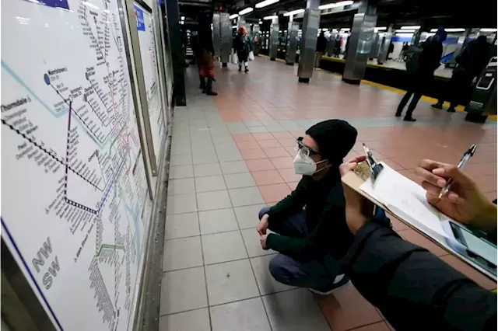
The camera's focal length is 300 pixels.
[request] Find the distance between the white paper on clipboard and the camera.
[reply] 45.7 cm
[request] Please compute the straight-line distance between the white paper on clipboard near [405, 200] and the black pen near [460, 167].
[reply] 12.8 cm
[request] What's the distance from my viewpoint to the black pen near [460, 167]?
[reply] 49.8 cm
